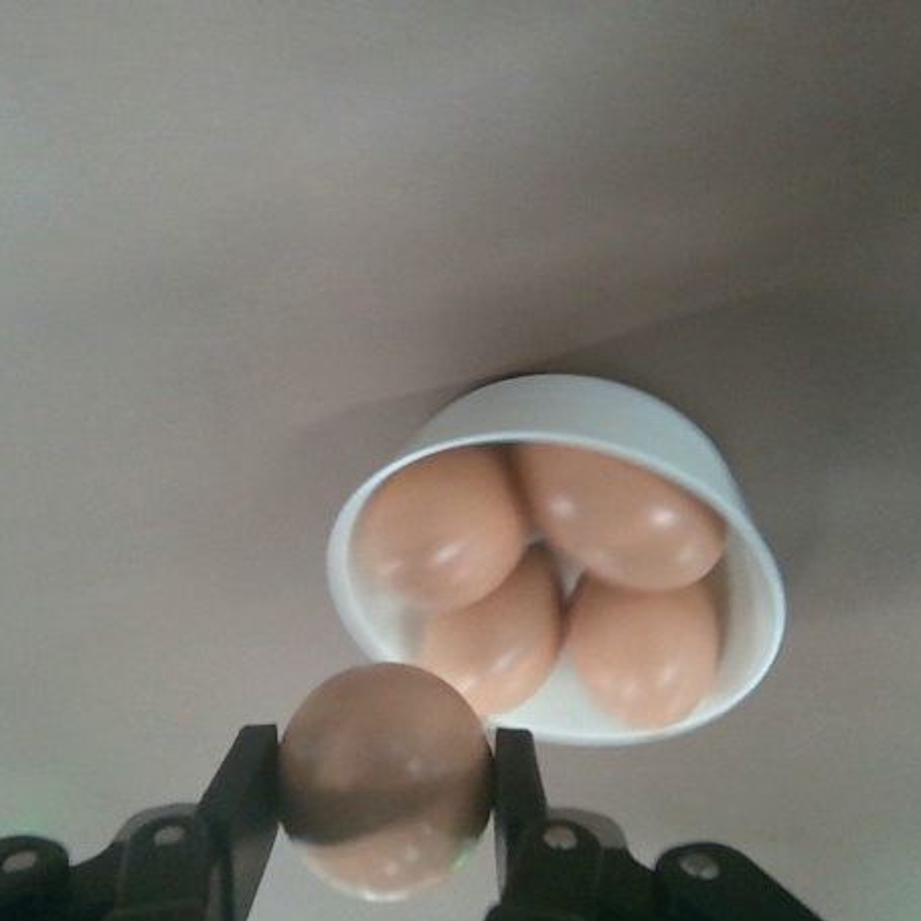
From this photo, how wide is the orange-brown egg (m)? That'd be about 0.040 m.
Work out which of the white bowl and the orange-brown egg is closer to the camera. Closer: the orange-brown egg
